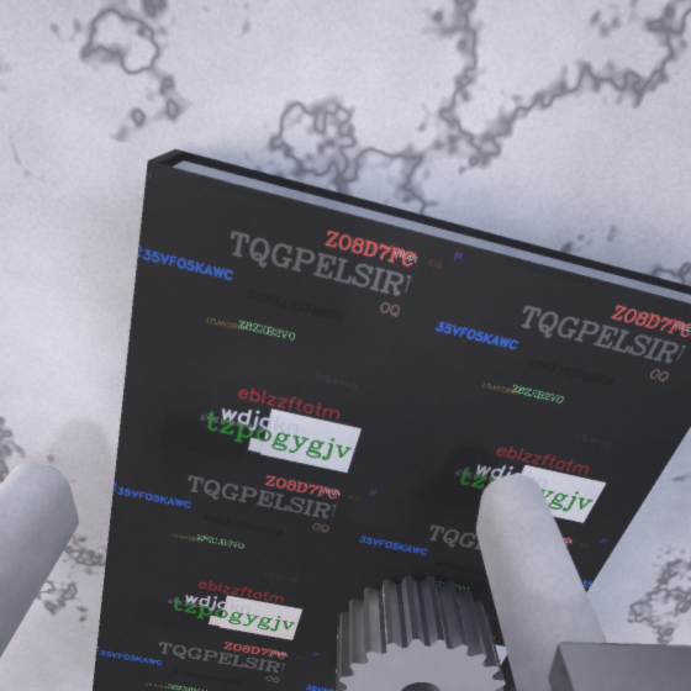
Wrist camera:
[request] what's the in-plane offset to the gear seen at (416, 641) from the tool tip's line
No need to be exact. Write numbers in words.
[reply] right three centimetres / down five centimetres
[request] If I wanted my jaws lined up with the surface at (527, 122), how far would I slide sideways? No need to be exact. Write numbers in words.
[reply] right six centimetres
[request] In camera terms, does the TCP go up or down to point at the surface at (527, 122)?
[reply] up
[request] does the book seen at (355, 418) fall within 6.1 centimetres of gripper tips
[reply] yep
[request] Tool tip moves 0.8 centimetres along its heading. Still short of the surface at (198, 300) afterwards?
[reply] yep
